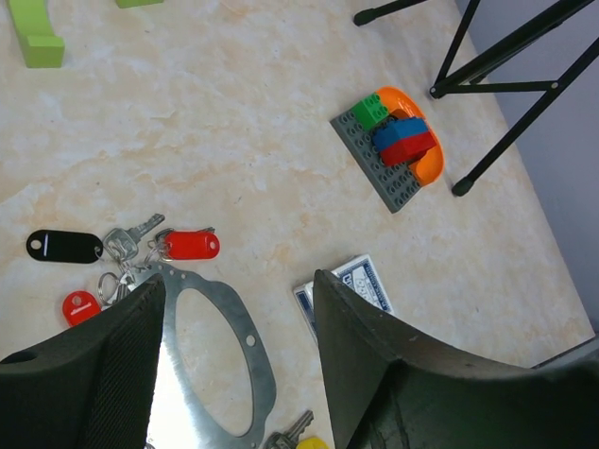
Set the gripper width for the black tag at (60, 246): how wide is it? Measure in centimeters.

2.1

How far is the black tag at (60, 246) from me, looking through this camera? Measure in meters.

0.274

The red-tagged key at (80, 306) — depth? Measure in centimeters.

26.4

